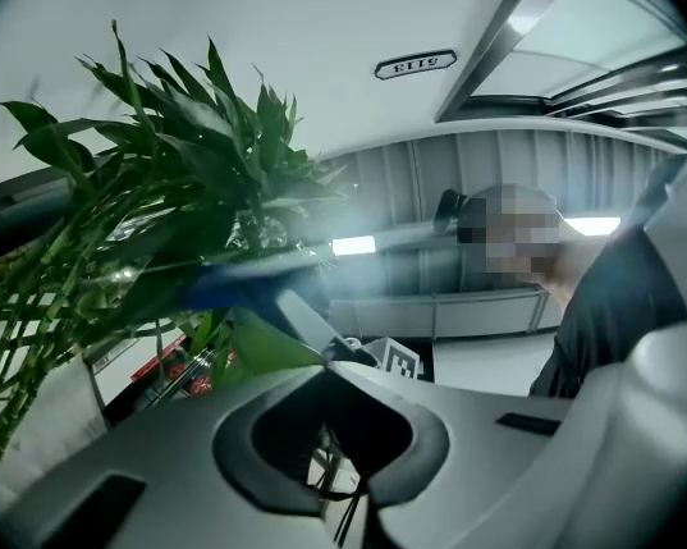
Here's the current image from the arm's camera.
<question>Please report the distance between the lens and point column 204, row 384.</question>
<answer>That's 260.2 cm.</answer>
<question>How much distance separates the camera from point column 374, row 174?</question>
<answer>Close to 193.0 cm.</answer>
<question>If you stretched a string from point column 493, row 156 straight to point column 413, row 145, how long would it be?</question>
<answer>Just about 83.8 cm.</answer>
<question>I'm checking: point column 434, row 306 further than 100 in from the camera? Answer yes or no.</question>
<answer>No.</answer>
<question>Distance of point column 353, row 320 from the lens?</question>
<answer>Roughly 251.7 cm from the viewpoint.</answer>
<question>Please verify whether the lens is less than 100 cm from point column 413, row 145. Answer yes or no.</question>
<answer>No.</answer>
